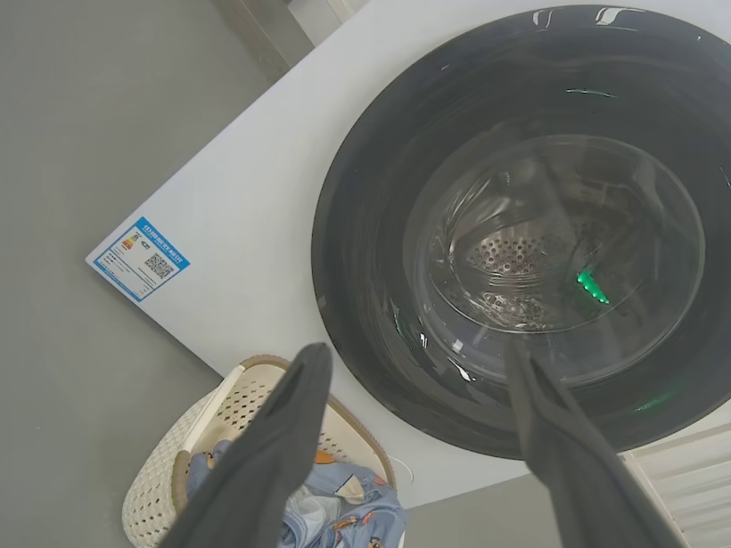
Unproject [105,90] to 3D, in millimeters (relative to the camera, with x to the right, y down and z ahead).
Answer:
(-397, -282, 733)

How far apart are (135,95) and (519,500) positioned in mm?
1273

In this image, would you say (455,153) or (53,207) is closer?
(455,153)

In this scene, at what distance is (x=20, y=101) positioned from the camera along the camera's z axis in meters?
0.61

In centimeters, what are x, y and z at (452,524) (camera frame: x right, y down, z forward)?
(17.7, 51.5, 89.5)

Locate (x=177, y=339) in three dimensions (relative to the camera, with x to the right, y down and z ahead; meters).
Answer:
(-0.231, 0.083, 0.590)

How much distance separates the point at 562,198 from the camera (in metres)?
0.43

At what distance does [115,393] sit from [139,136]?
1.352 feet

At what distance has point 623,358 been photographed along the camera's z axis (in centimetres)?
46.8

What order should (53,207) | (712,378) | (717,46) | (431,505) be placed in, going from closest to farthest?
1. (717,46)
2. (712,378)
3. (53,207)
4. (431,505)

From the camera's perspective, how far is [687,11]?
0.29 meters

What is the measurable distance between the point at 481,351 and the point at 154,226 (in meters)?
0.39

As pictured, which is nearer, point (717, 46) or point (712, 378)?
point (717, 46)

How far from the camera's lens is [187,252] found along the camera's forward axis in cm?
51.2

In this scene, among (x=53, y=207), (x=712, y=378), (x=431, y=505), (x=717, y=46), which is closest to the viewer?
(x=717, y=46)

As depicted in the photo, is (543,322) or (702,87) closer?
(702,87)

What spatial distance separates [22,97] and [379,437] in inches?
25.32

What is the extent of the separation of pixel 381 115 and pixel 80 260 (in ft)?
1.39

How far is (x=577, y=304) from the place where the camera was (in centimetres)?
48.7

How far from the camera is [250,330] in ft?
1.83

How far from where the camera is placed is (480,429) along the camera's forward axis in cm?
52.1

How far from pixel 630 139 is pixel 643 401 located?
0.29 m

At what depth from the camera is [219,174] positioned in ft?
1.49
